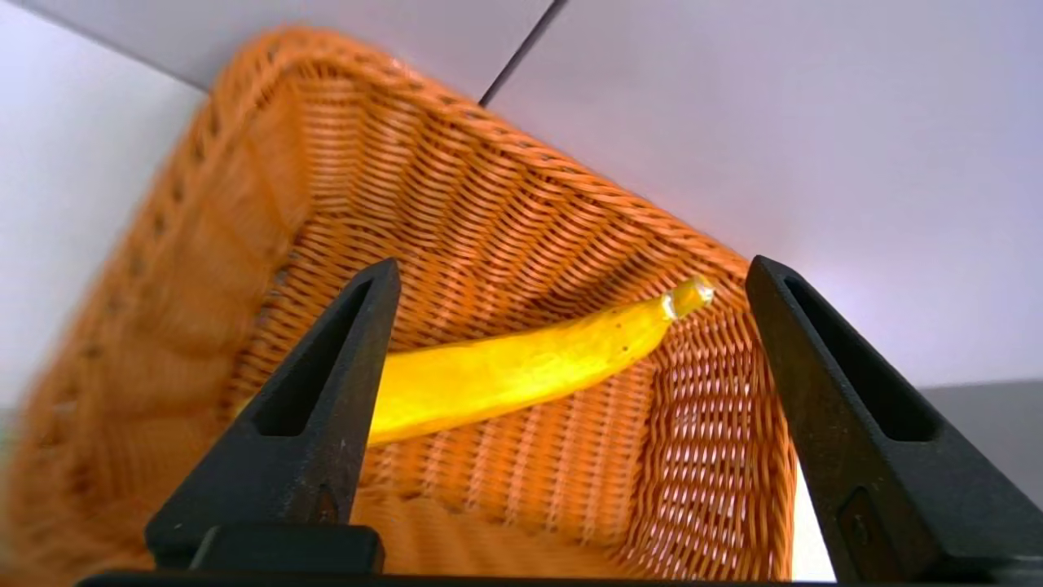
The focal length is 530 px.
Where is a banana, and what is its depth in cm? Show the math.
Position in the image: (521, 370)
Edge pixels: (532, 330), (550, 400)
Apparent size = √((550 - 532)² + (400 - 330)²) = 72 px
Real size ≈ 3.4 cm
Distance = focal length · real size / apparent size = 530 · 3.4 / 72 = 25.0 cm
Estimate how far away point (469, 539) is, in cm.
23.1
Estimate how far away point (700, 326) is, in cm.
30.9
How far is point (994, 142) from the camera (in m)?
0.206
